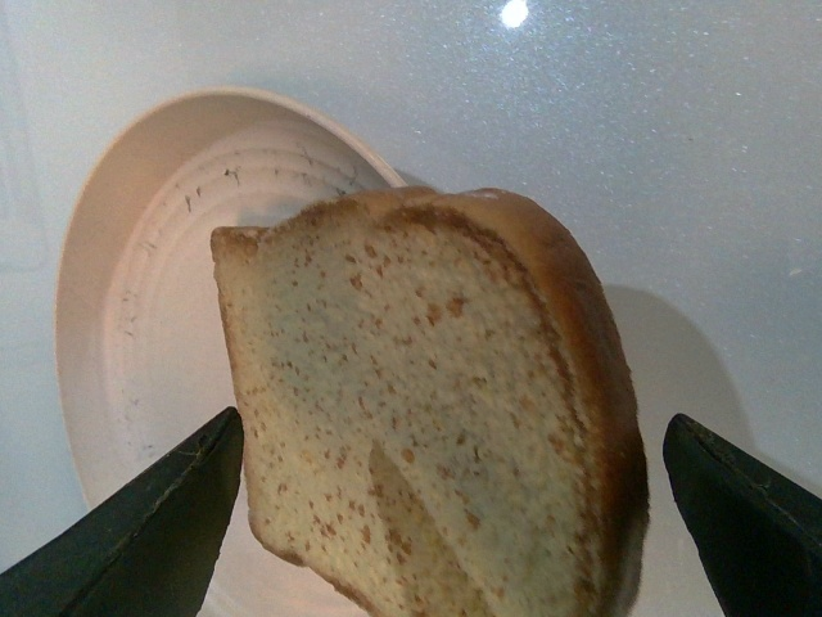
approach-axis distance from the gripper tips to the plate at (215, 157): 12.0 centimeters.
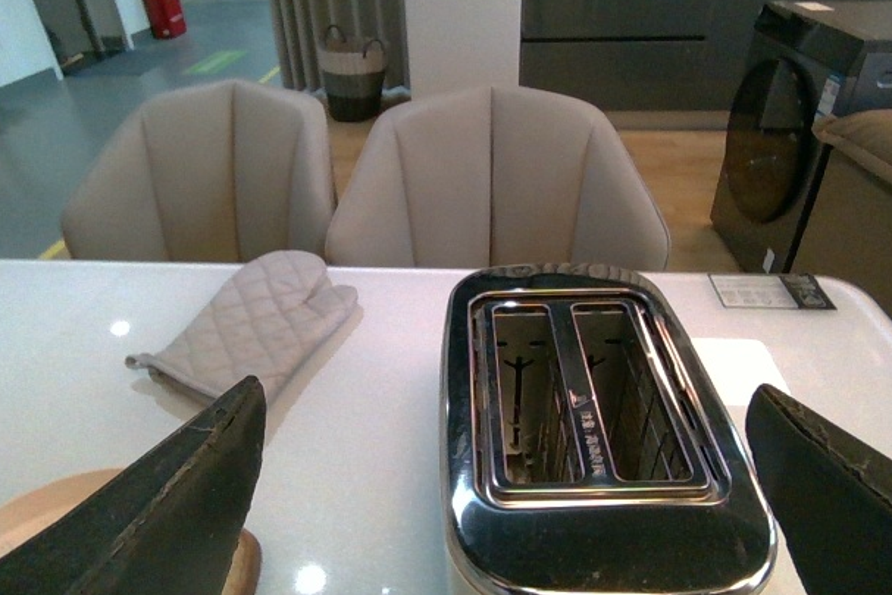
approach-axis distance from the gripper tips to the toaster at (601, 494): 10.7 centimeters.
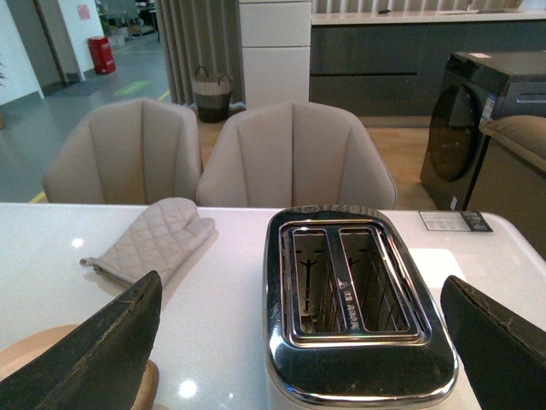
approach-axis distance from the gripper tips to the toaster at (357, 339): 10.7 centimeters.
